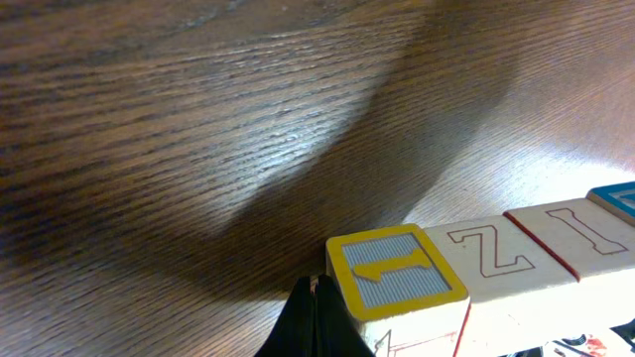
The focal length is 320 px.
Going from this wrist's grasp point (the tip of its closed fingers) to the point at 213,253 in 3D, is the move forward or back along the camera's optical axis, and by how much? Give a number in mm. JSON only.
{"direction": "back", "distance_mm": 23}

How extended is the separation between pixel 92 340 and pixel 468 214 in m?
0.148

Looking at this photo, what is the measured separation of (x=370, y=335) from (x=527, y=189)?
0.170 m

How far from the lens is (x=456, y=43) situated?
0.316ft

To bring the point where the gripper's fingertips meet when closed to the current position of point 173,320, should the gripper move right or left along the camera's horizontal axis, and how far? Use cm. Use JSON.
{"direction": "left", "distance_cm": 3.2}

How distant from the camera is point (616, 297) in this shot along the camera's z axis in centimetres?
9.1

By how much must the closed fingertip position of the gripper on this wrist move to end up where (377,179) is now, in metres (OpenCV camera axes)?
(0.019, -0.034, 0.003)

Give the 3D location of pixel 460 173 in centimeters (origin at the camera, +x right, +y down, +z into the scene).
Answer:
(5.8, -0.3, 13.1)

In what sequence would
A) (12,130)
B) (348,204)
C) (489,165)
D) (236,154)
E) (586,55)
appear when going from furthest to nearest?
(586,55) → (489,165) → (348,204) → (236,154) → (12,130)

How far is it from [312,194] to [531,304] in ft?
0.206

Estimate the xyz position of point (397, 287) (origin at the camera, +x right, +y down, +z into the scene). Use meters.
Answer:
(0.019, 0.026, 0.076)

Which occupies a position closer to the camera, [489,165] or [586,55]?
[489,165]

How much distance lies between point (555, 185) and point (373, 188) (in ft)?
0.660

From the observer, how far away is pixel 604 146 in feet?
0.920

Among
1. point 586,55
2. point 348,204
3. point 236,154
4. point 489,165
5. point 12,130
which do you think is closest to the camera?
point 12,130

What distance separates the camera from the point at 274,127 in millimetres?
69

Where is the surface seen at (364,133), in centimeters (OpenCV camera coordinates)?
(1.2, -1.2, 8.7)

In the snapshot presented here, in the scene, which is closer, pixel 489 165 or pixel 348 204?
pixel 348 204

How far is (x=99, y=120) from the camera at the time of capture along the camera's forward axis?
50 millimetres

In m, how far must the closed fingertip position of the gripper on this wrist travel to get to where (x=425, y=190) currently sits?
0.055

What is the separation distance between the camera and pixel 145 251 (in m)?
0.062

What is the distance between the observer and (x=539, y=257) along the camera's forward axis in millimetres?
87

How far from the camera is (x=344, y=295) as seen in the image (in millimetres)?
75

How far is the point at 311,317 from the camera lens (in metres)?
0.071

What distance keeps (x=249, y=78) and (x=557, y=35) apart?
144mm

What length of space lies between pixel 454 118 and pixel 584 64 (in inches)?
4.67
